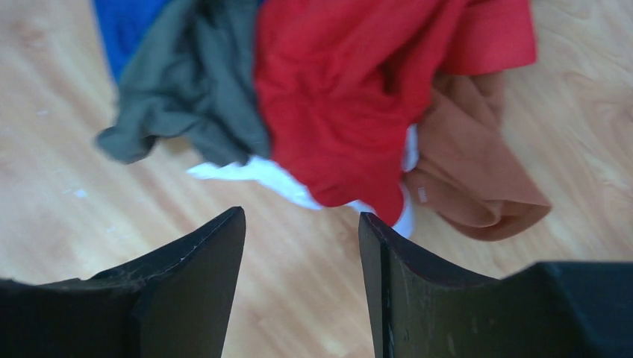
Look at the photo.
What depth would a depth sensor at the camera report for the surface at 408,224?
a) 86 mm
b) 178 mm
Answer:
b
How much depth separates the surface at 137,19 from the surface at 40,73?
a) 39 mm
b) 60 mm
Answer:
b
which one is more distant the surface at 623,183 or the surface at 245,330
a) the surface at 623,183
b) the surface at 245,330
Answer:
b
Tell me how far into the scene the surface at 396,71 sits, measured from the camera.
a) 558 mm
b) 76 mm
c) 148 mm
d) 288 mm
Answer:
c
For the log: distance between the surface at 245,330 and the surface at 464,28?
a) 259 mm
b) 165 mm
c) 105 mm
Answer:
a
the camera and the surface at 464,28 more than 60 mm apart?
a) No
b) Yes
Answer:
b
I need the actual distance from the surface at 408,224 to the surface at 623,183, not the on-screen one.
a) 75 mm
b) 145 mm
c) 547 mm
d) 282 mm
Answer:
b
